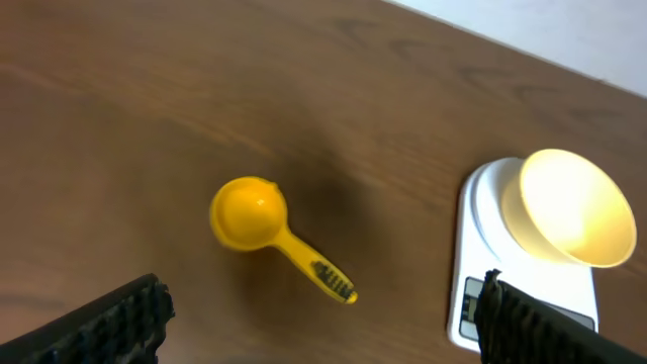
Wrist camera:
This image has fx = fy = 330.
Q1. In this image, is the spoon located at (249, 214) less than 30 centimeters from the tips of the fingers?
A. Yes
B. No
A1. A

